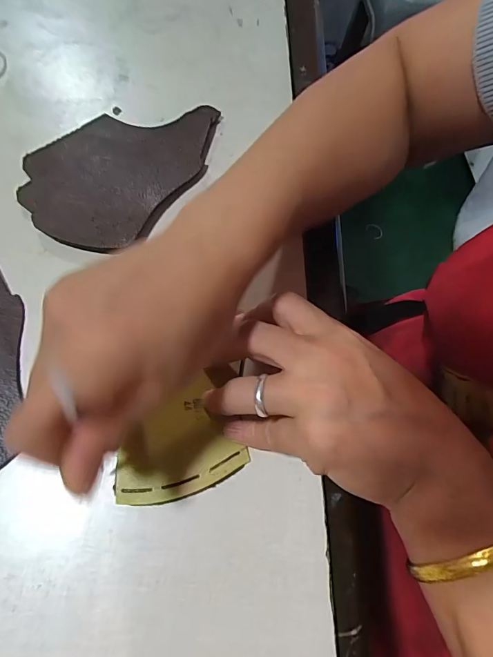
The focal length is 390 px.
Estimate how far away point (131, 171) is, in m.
0.30
